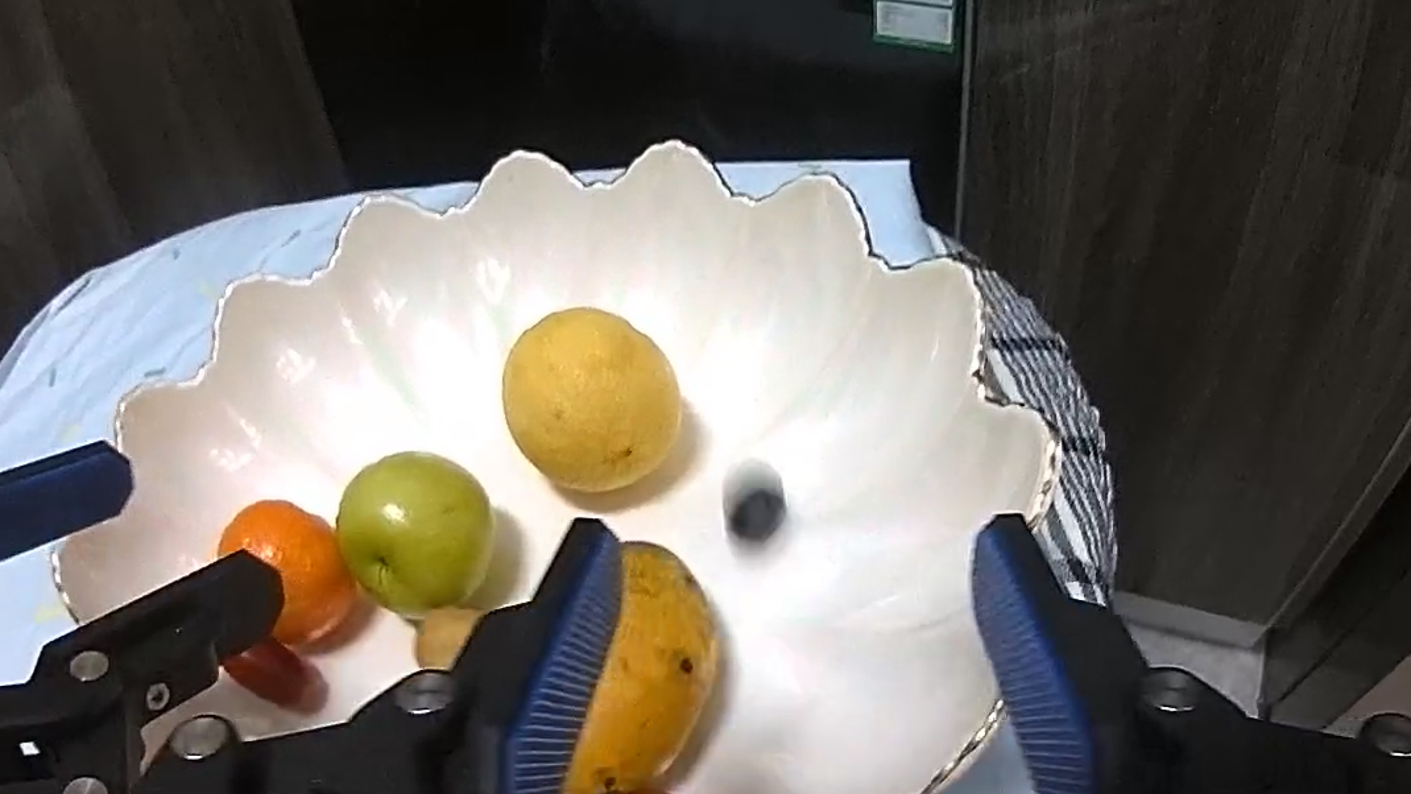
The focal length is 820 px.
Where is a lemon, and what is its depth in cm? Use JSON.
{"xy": [588, 385], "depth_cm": 22.1}
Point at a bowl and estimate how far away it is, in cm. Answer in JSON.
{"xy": [831, 367], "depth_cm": 25.2}
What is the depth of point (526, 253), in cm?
29.3
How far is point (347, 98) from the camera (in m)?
0.633
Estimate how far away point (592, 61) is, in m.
0.502
